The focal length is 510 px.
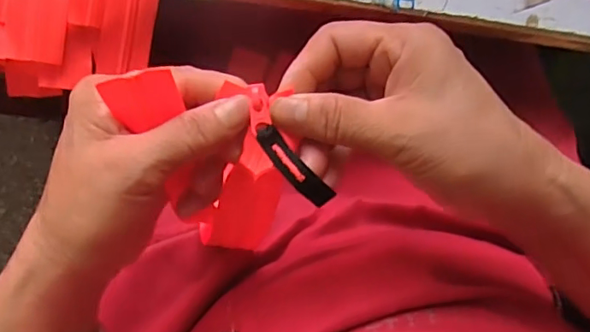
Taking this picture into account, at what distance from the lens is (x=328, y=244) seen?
0.33 m

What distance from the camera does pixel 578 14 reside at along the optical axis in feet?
1.22

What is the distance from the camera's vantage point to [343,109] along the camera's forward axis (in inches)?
8.95

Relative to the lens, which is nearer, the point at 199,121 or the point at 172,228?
the point at 199,121

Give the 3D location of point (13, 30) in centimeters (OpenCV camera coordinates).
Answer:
(-16.8, -8.1, 30.6)

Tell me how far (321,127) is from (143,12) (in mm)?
171

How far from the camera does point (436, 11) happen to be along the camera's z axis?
0.35 metres

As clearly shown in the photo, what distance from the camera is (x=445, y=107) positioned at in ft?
0.71

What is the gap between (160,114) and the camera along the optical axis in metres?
0.23

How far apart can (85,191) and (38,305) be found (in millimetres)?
58

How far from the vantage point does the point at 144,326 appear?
334 millimetres

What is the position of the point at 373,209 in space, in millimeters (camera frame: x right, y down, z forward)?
(54, 30, 352)

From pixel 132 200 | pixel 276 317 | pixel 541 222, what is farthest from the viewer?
pixel 276 317

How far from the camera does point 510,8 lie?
0.37 m

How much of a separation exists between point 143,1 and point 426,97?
7.99 inches

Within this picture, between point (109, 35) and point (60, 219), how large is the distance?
15.8 cm

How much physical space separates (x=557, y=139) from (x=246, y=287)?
29.8cm

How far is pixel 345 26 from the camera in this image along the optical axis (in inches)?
9.39

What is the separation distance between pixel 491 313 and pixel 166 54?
42.9 centimetres

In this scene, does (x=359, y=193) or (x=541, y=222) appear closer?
(x=541, y=222)

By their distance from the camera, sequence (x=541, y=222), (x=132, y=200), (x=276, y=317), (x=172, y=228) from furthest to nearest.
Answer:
(x=172, y=228) > (x=276, y=317) > (x=541, y=222) > (x=132, y=200)

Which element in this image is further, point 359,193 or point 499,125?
point 359,193

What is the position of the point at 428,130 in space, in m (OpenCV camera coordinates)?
(0.056, -0.015, 0.214)
